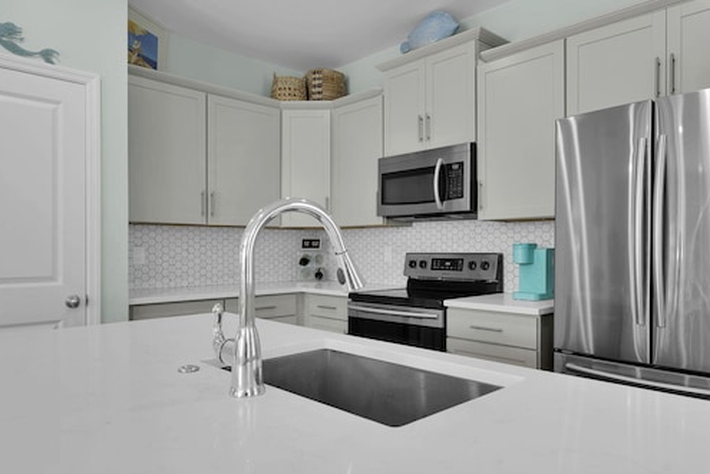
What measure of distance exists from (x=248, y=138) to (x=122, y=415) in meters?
3.21

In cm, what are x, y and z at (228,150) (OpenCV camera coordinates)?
(-90, -62, 378)

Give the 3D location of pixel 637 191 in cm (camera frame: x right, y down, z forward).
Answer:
(107, -17, 195)

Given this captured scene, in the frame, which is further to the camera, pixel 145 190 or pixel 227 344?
pixel 145 190

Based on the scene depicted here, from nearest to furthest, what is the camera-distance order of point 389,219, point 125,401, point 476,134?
point 125,401 → point 476,134 → point 389,219

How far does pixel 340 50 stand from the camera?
13.6ft

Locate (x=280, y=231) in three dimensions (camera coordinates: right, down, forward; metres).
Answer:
(-0.64, -0.04, 4.48)

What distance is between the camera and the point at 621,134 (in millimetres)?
2033

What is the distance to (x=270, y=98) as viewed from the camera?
4.18 meters

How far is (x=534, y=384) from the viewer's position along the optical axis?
1039 millimetres

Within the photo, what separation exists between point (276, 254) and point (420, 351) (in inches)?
126

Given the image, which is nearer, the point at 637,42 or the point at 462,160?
the point at 637,42

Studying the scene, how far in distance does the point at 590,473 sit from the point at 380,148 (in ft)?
10.5

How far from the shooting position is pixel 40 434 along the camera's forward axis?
0.79 m

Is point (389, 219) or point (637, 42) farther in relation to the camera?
point (389, 219)

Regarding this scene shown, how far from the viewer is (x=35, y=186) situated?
265 centimetres

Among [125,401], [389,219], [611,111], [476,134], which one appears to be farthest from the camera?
[389,219]

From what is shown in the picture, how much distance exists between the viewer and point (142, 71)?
10.9ft

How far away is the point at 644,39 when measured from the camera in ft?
7.80

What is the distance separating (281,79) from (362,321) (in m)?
2.10

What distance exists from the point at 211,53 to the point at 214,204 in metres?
1.24

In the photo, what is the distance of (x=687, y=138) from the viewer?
6.06 ft

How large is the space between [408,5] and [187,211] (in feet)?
6.47
